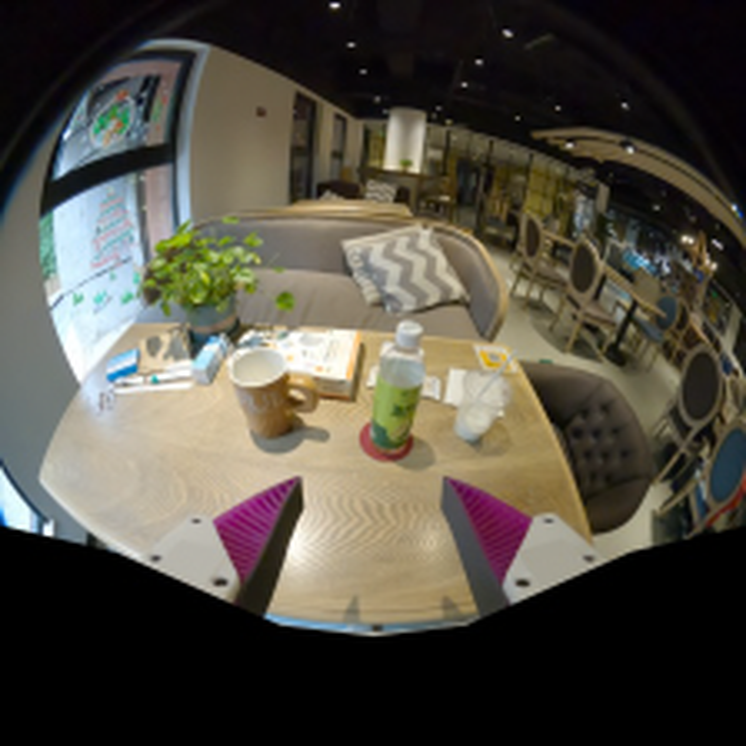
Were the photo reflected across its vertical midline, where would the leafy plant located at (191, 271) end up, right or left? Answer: right
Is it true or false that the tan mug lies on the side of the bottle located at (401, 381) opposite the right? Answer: true
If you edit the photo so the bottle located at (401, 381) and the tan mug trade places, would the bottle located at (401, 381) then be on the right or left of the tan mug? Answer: left
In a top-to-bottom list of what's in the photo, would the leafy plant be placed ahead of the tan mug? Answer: yes
